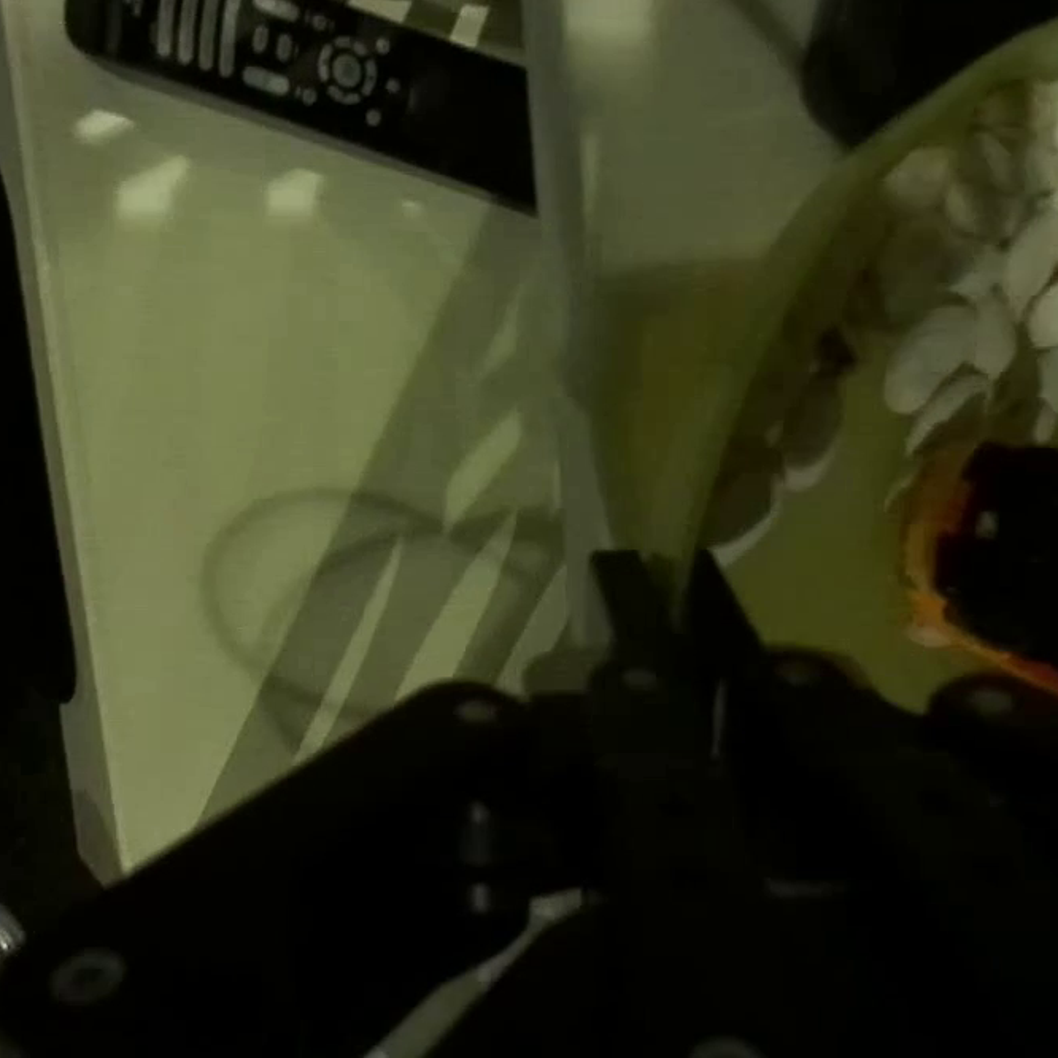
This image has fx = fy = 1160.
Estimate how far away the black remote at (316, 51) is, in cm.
50.2
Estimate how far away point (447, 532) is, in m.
0.577
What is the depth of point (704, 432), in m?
0.161
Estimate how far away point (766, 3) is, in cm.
20.7
